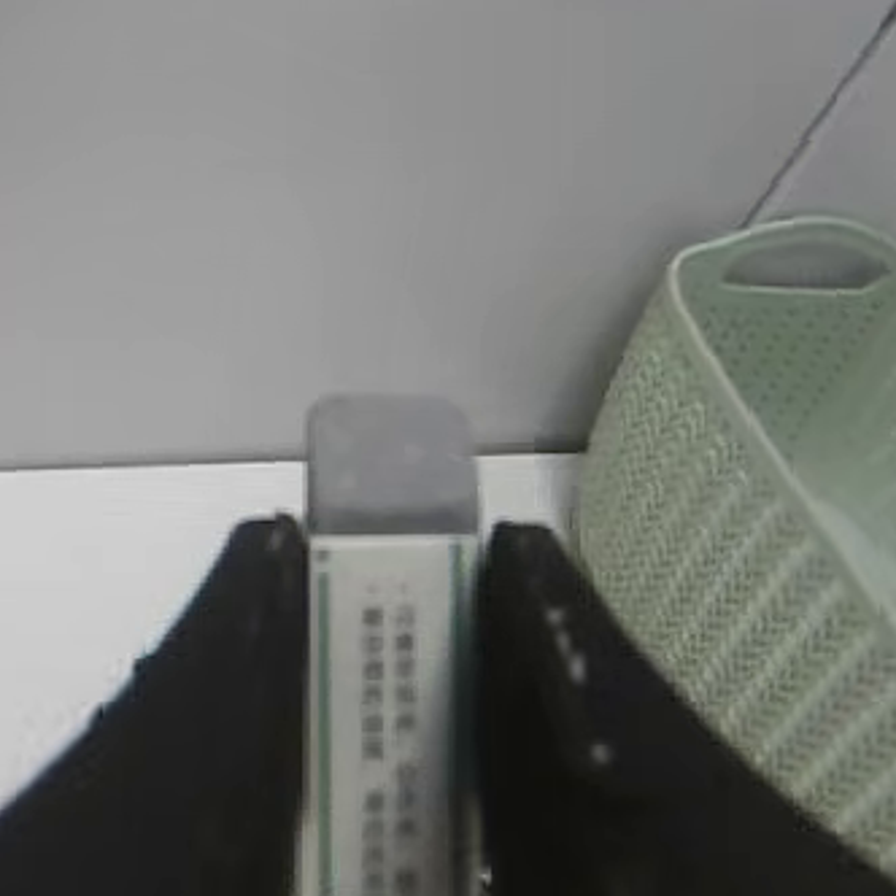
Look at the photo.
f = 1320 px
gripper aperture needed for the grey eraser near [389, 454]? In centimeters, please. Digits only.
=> 1.4
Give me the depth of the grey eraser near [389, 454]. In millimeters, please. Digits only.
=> 110
